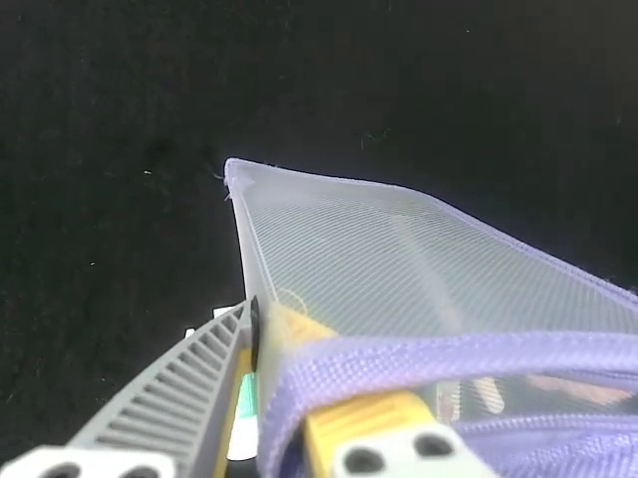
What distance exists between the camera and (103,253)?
0.25 m

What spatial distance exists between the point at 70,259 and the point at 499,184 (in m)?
0.27

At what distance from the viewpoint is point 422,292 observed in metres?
0.21

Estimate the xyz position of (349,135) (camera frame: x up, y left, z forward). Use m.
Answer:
(0.061, -0.026, 0.286)

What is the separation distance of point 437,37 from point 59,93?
0.24 metres

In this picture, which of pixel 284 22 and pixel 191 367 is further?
pixel 284 22

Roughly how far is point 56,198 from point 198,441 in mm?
217

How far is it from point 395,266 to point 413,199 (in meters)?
0.08

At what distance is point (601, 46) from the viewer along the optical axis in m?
0.33

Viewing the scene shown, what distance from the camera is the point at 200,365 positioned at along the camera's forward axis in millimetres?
99

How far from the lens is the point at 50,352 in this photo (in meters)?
0.24

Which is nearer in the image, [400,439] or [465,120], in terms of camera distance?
[400,439]

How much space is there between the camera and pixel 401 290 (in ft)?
0.68

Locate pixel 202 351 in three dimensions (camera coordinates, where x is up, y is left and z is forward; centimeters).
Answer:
(-2.7, 2.4, 10.4)

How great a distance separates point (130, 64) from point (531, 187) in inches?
10.53

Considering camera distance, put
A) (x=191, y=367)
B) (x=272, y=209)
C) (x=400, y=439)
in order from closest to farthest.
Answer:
(x=400, y=439) → (x=191, y=367) → (x=272, y=209)

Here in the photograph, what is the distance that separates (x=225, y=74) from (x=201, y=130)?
38 mm

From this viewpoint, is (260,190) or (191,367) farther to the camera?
(260,190)

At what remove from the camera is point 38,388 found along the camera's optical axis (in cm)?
24.1

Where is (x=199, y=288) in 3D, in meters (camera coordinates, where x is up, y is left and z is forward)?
(-0.032, 0.062, 0.261)

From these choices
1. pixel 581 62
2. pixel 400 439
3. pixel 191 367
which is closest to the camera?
pixel 400 439

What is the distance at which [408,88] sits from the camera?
29.7cm

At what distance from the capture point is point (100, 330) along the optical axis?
0.25 meters
